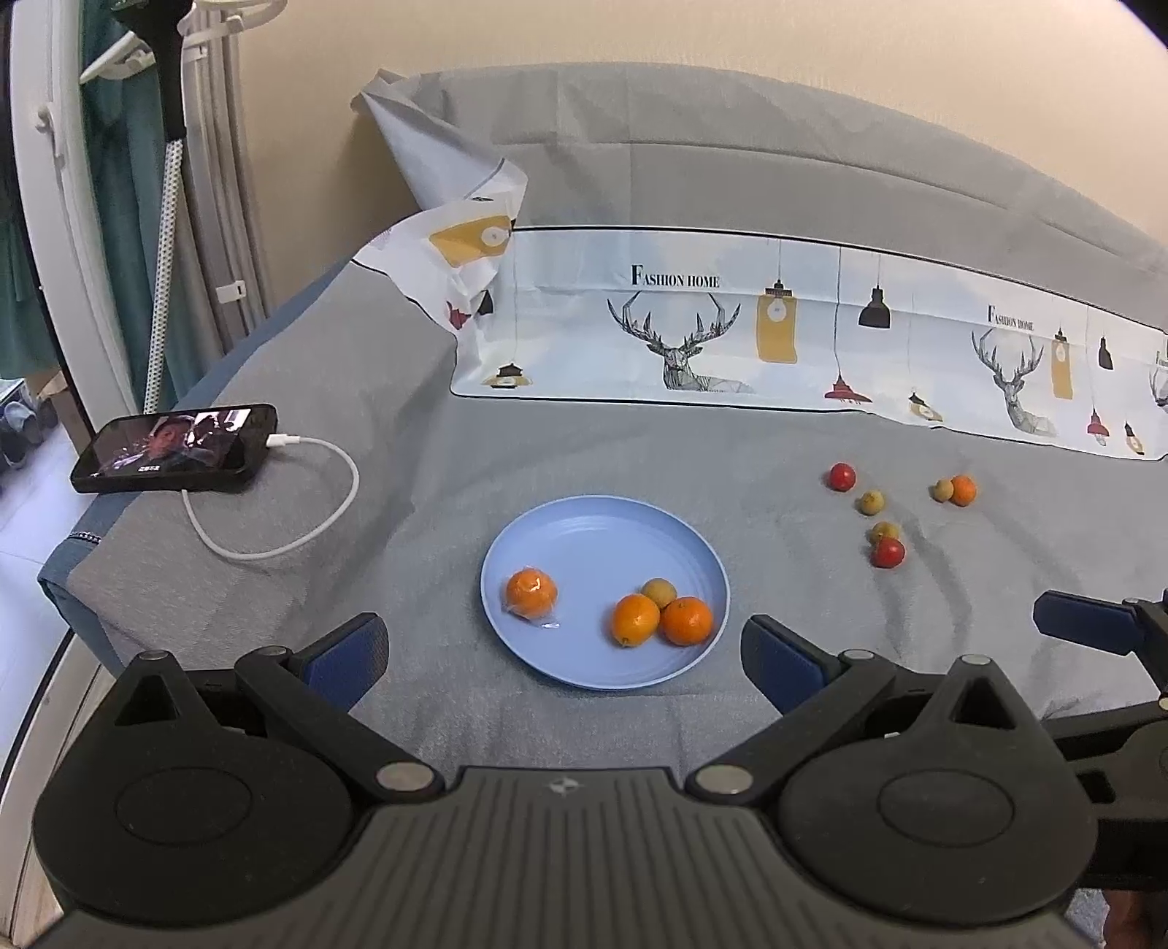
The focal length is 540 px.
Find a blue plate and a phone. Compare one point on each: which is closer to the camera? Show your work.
Blue plate: at (598, 545), depth ≈ 47.7 cm
Phone: at (196, 450), depth ≈ 29.1 cm
Depths: 29.1 < 47.7
Answer: phone
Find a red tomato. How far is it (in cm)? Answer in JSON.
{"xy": [841, 479], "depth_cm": 54.5}
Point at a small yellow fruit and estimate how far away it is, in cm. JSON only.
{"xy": [658, 591], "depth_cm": 41.6}
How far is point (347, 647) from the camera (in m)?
0.112
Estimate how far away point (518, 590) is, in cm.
40.3
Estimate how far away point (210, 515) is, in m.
0.274
